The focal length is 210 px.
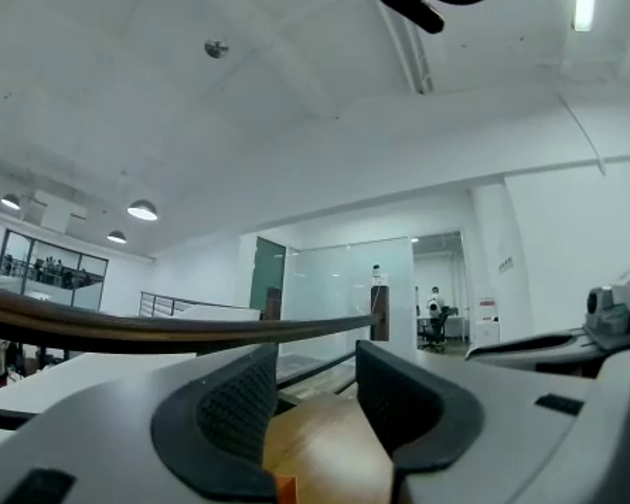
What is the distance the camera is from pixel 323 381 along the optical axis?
102.03 inches

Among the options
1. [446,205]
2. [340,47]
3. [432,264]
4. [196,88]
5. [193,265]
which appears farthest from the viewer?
[432,264]

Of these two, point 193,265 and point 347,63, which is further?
point 193,265

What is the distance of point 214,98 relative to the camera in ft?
7.111

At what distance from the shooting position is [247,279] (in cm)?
340.3

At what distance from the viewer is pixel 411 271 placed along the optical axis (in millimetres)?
3366

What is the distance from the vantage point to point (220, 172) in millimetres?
3545

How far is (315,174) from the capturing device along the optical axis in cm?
238.3

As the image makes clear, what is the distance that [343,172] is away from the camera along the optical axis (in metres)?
2.190

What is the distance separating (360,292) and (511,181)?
9.375 feet

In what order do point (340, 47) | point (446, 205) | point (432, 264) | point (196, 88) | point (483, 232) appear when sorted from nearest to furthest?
1. point (340, 47)
2. point (196, 88)
3. point (483, 232)
4. point (446, 205)
5. point (432, 264)

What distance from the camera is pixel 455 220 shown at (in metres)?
3.064

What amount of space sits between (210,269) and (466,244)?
169.00 inches

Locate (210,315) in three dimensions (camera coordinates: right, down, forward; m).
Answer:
(-0.996, 0.606, 1.892)

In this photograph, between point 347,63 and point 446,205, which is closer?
point 347,63

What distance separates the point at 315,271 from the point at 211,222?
7.037 feet

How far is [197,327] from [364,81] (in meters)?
2.683

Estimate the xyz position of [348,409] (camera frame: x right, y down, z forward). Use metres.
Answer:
(0.102, 0.489, 0.574)

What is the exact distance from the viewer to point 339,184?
7.171ft

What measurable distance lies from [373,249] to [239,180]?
2.558 m

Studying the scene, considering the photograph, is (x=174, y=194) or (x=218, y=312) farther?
(x=174, y=194)

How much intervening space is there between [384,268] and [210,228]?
9.883 ft

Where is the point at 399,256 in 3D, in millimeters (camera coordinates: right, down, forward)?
(1457, 92, 3512)
